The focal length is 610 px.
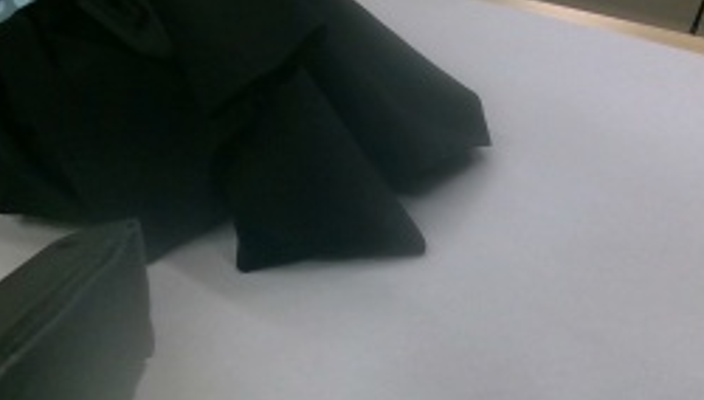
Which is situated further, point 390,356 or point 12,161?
point 12,161

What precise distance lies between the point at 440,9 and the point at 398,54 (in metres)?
0.22

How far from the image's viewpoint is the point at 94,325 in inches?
2.96

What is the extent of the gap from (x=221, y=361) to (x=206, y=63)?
0.10 meters

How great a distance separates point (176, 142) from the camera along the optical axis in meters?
0.23

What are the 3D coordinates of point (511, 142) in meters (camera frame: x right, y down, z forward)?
(0.079, -0.029, 0.300)

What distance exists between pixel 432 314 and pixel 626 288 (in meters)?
0.07

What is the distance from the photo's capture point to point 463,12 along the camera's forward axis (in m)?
0.47

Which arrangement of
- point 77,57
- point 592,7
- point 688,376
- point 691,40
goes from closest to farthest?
point 688,376 → point 77,57 → point 691,40 → point 592,7

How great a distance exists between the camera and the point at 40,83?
22.9 centimetres

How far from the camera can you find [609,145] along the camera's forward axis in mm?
295

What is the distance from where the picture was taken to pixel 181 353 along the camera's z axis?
196mm

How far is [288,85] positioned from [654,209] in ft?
0.52

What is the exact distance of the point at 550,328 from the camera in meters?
0.20

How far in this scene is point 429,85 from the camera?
279 mm

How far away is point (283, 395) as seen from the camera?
181mm

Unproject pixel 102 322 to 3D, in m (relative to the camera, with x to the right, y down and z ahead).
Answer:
(-0.031, 0.015, 0.077)

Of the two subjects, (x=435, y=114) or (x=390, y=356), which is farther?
(x=435, y=114)

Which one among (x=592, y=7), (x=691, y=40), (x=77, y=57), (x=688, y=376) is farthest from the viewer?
(x=592, y=7)

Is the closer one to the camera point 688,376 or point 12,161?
point 688,376

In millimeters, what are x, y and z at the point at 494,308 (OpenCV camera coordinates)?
(49, 37, 206)

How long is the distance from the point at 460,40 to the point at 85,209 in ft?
0.90

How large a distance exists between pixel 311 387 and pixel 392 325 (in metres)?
0.04
